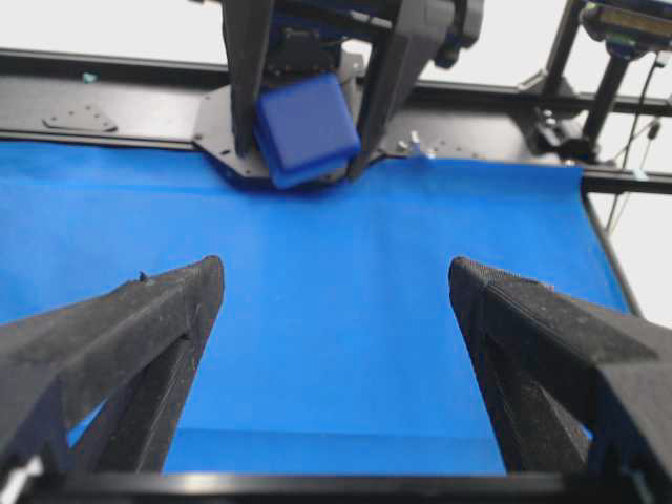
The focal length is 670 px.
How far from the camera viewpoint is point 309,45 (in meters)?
0.631

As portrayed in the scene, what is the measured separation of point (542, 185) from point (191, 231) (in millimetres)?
360

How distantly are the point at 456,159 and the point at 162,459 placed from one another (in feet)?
1.960

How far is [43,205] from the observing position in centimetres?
62.3

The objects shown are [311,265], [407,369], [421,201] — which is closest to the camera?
[407,369]

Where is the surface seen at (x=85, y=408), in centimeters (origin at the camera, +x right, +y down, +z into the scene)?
(-3.4, 2.3, 9.5)

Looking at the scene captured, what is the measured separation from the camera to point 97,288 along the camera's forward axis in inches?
21.95

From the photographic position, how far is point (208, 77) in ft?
2.641

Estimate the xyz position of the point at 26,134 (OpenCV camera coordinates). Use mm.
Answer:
(-307, -116, 685)

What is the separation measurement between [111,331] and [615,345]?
0.078m

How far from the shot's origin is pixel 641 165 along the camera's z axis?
74.1 cm

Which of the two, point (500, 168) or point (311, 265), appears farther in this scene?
point (500, 168)

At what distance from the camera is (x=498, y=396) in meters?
0.134

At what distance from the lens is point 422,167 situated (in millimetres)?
688

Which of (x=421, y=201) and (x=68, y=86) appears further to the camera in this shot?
(x=68, y=86)

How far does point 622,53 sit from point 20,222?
1.707 feet

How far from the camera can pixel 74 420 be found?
92mm
